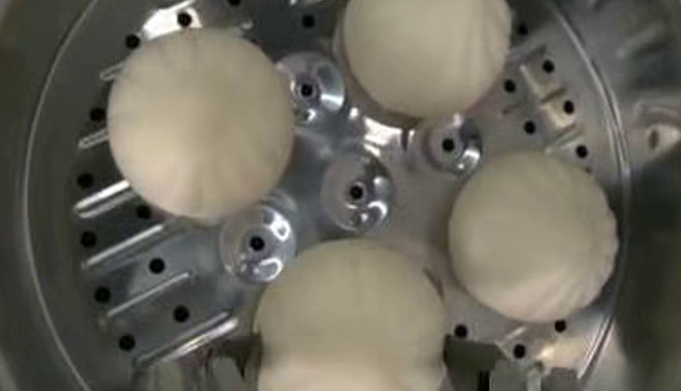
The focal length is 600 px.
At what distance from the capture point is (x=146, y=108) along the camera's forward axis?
0.208 metres

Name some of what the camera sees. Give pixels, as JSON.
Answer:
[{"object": "held bun", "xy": [351, 322]}]

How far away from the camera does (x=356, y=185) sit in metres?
0.271

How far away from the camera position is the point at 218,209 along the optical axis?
226 mm

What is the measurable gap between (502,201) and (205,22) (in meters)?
0.152

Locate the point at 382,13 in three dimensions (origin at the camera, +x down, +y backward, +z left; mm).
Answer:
(-75, -249, -17)

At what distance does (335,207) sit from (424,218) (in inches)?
1.67

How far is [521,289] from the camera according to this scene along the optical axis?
0.248 meters

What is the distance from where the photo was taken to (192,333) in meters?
0.254

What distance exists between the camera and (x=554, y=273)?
24.1 cm

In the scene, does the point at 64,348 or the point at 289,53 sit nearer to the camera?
the point at 64,348

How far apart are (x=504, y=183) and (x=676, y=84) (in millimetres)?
81

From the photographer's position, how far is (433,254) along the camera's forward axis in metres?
0.279

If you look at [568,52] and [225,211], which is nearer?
[225,211]

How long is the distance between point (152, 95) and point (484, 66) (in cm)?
13.4

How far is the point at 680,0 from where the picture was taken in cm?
23.8

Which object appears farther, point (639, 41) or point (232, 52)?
point (639, 41)

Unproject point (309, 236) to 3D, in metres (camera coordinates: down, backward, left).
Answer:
(0.018, -0.266, 0.014)
